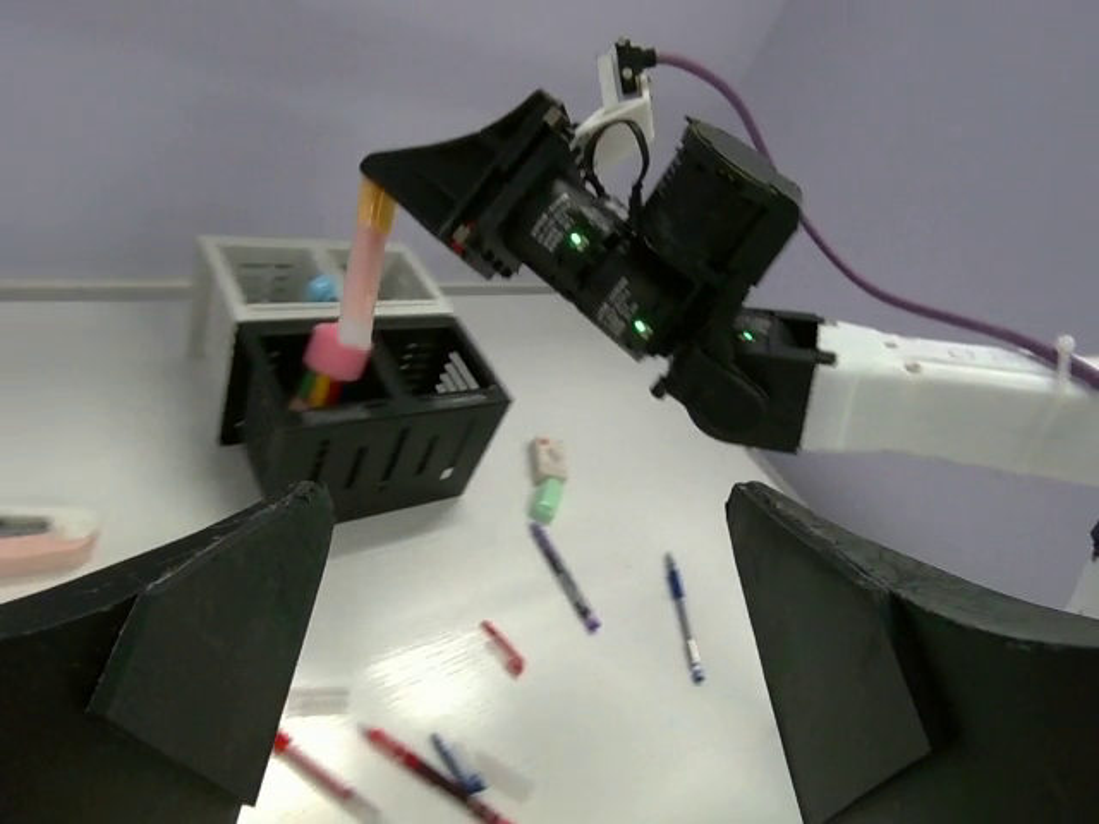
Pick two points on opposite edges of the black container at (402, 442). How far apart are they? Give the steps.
Real span ≈ 22.6 cm
Opposite edges: (221, 423), (501, 415)
Span in the image = sqrt((501 - 221)^2 + (423 - 415)^2) = 280 px
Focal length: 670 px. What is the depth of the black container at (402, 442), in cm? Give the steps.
Depth = focal length * real span / span in the image = 670 * 22.6 / 280 = 54.1 cm
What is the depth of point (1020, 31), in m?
0.66
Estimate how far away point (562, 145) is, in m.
0.35
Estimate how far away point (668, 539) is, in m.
0.71
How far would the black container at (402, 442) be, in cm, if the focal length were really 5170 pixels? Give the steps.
Depth = focal length * real span / span in the image = 5170 * 22.6 / 280 = 417.3 cm
